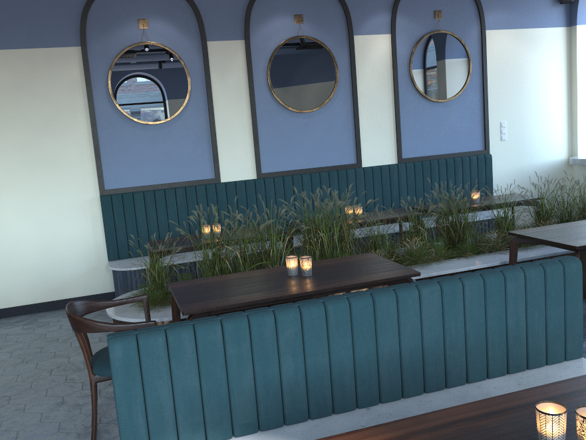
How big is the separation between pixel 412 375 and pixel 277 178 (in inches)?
169

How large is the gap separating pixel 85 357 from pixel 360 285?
1.60 m

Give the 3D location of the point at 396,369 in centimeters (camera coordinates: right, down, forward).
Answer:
(45, 65, 260)

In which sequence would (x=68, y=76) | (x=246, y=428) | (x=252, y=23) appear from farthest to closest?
(x=252, y=23), (x=68, y=76), (x=246, y=428)

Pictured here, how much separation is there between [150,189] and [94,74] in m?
1.30

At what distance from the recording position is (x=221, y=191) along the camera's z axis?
650cm

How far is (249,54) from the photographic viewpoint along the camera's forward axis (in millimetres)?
6471

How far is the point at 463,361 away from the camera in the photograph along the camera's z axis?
270 centimetres

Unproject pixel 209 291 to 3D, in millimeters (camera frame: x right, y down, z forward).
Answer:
(-498, 430, 3523)

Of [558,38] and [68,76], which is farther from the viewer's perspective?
[558,38]

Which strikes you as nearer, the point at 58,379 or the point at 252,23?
the point at 58,379

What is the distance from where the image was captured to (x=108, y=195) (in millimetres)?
6158

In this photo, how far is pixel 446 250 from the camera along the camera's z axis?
5.37 meters

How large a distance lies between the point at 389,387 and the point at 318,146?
457cm

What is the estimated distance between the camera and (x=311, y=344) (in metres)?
2.46

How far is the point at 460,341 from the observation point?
2.68 metres

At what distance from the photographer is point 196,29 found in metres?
6.29

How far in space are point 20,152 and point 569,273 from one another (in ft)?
17.0

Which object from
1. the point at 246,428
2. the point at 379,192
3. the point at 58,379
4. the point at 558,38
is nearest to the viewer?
the point at 246,428

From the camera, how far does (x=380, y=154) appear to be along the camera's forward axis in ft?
23.4

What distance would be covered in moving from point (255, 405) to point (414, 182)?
5.26 meters

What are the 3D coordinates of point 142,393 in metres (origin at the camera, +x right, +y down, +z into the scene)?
(-0.58, 0.67, 2.27)

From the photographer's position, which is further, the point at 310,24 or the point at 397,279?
the point at 310,24
